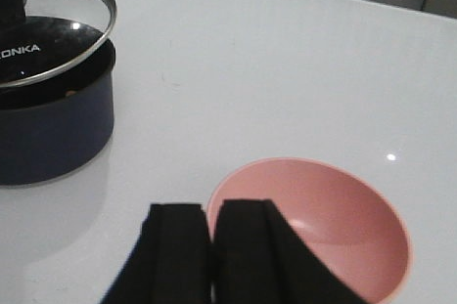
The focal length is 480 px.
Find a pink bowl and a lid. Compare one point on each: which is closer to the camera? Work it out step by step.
Pink bowl: pixel (342, 218), depth ≈ 36.9 cm
Lid: pixel (57, 45), depth ≈ 41.5 cm
Comparison: 36.9 < 41.5
Closer to the camera: pink bowl
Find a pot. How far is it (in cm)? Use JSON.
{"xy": [18, 113], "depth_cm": 36.7}
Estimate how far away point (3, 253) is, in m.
0.359
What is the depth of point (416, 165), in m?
0.473
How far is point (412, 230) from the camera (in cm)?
40.4
